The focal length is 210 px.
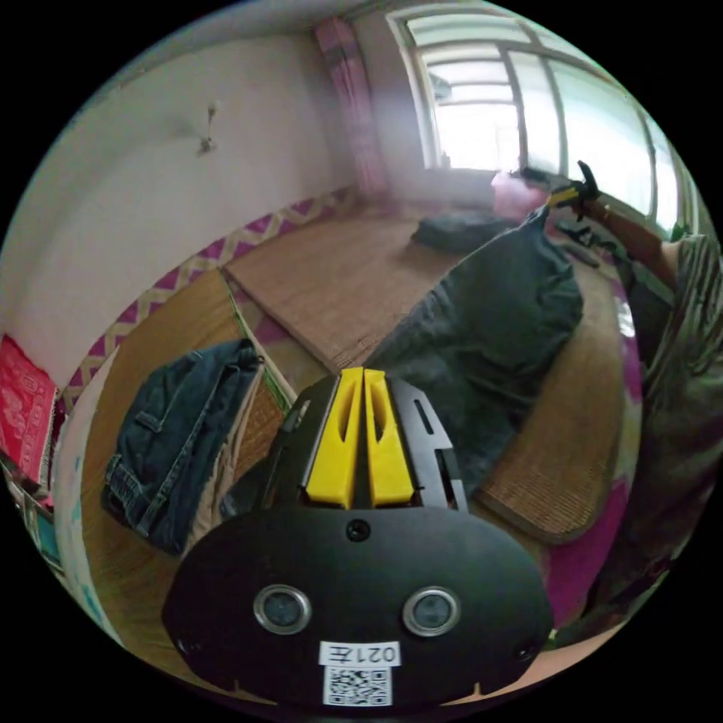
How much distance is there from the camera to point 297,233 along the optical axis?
4.853 feet

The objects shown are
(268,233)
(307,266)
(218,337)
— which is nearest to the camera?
(218,337)

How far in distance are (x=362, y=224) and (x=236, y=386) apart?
1.36 metres

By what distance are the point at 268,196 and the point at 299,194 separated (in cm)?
31.0

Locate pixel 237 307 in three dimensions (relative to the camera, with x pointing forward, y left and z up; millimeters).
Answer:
(748, 515, 245)

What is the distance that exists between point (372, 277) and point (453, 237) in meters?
0.38

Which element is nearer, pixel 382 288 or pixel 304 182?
pixel 382 288

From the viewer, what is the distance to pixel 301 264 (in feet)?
3.06

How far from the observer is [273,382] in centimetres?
43.8

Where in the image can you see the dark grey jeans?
(490, 330)

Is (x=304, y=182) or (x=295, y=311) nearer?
(x=295, y=311)

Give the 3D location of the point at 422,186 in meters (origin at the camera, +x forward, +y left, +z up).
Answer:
(1.491, -0.530, 1.676)

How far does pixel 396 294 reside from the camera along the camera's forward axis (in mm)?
602

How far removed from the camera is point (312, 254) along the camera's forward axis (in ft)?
3.33

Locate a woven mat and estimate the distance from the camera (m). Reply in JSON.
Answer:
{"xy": [340, 279], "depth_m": 0.737}

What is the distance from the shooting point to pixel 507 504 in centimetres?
22.7

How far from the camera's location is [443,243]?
740mm

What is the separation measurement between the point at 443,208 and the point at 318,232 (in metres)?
1.01

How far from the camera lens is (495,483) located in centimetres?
25.2
